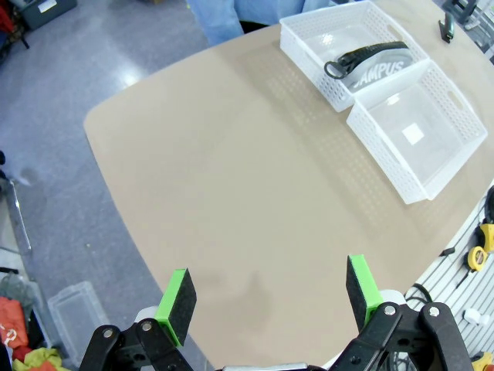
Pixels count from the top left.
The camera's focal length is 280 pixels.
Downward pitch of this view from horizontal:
72°
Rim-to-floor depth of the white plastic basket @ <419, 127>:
7cm
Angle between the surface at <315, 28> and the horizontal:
82°
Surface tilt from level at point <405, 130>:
1°
